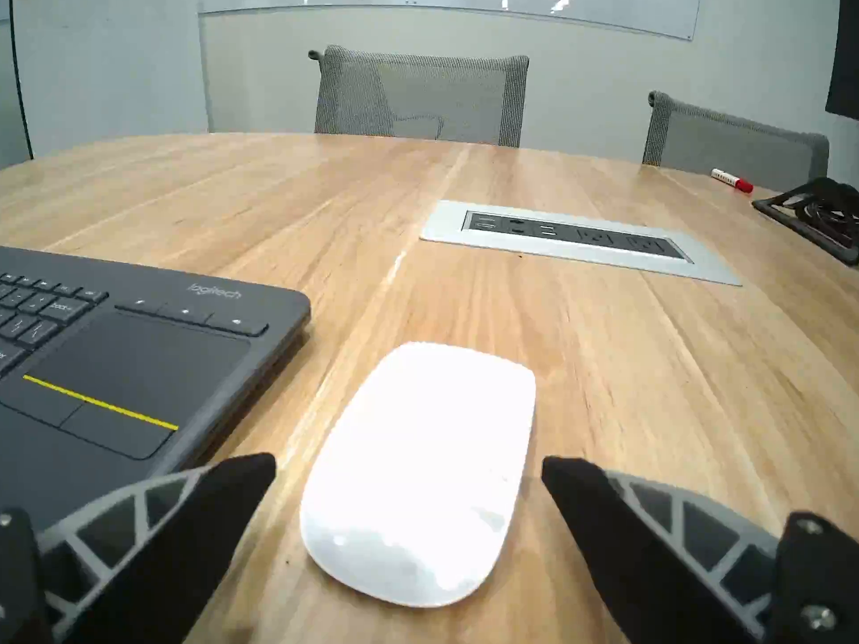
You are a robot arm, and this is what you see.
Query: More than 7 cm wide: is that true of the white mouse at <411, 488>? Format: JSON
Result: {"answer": false}
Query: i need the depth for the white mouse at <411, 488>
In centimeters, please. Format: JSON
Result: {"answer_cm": 11.9}
